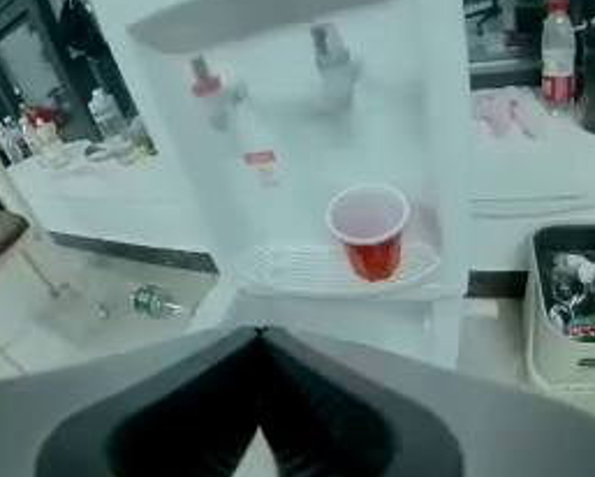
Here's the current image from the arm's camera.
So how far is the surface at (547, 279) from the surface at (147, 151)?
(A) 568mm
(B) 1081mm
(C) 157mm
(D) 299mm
B
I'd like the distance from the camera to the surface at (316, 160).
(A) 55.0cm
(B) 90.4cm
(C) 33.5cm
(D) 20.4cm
C
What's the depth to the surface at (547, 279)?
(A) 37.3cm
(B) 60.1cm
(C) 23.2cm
B
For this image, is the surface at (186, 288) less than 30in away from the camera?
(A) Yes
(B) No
B
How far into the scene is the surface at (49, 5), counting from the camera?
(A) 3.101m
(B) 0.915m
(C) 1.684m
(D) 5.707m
B
